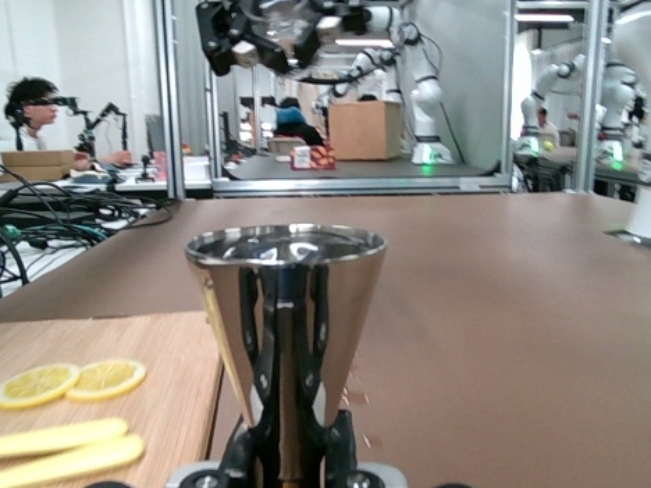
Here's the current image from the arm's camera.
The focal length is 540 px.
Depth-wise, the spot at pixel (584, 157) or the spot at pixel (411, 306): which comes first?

spot at pixel (411, 306)

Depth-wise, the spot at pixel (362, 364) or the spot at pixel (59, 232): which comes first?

spot at pixel (362, 364)

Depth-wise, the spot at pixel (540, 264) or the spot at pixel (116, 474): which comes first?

spot at pixel (116, 474)

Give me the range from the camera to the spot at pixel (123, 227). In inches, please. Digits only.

44.6

